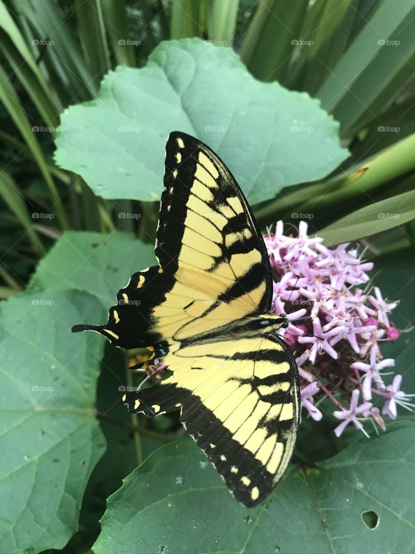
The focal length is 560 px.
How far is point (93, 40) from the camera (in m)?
0.197
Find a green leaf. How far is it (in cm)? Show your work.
Location: (199, 114)
Opposite edges: (62, 123), (336, 127)
Apparent size = sqrt((336 - 62)^2 + (127 - 123)^2) = 274 px
Actual size: about 8.4 cm
Depth = focal length * actual size / apparent size = 560 * 8.4 / 274 = 17.2 cm
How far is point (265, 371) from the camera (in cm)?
13.7
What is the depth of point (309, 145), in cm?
17.0
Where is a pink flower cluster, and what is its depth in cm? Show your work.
Location: (333, 327)
Opposite edges: (280, 221), (383, 429)
Apparent size = sqrt((383 - 280)^2 + (429 - 221)^2) = 232 px
Actual size: about 6.1 cm
Depth = focal length * actual size / apparent size = 560 * 6.1 / 232 = 14.7 cm
